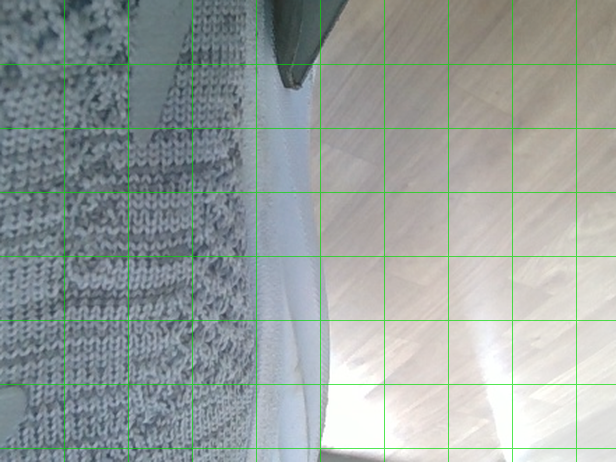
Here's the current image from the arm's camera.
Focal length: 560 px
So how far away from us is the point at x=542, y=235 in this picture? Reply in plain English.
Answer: Relative to the camera, the point at x=542, y=235 sits at a depth of 84 centimetres.
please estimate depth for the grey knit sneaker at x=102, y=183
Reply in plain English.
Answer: The grey knit sneaker at x=102, y=183 sits 7 centimetres from the camera.
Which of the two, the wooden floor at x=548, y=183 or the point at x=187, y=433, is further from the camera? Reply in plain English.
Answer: As for the wooden floor at x=548, y=183 and the point at x=187, y=433, the farther away is the wooden floor at x=548, y=183.
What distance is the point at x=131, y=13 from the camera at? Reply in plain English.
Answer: In this image, the depth of the point at x=131, y=13 is roughly 6 centimetres.
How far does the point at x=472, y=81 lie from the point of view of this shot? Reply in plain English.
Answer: The point at x=472, y=81 is at a depth of 64 centimetres.
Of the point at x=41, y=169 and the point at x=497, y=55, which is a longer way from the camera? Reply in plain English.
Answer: In this photo, of the point at x=41, y=169 and the point at x=497, y=55, the more distant one is the point at x=497, y=55.
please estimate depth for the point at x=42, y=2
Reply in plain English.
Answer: The distance from the camera to the point at x=42, y=2 is 6 centimetres.
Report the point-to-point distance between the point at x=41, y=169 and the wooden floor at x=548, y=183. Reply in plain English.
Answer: The segment joining the point at x=41, y=169 and the wooden floor at x=548, y=183 has a length of 80 centimetres.
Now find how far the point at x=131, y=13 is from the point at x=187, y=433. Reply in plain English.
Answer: The point at x=187, y=433 and the point at x=131, y=13 are 6 centimetres apart.
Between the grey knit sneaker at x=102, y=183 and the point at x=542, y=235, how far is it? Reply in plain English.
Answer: From the point at x=542, y=235 to the grey knit sneaker at x=102, y=183 it is 86 centimetres.
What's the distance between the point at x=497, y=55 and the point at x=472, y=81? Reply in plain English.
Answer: In the real scene, the point at x=497, y=55 and the point at x=472, y=81 are separated by 4 centimetres, point to point.
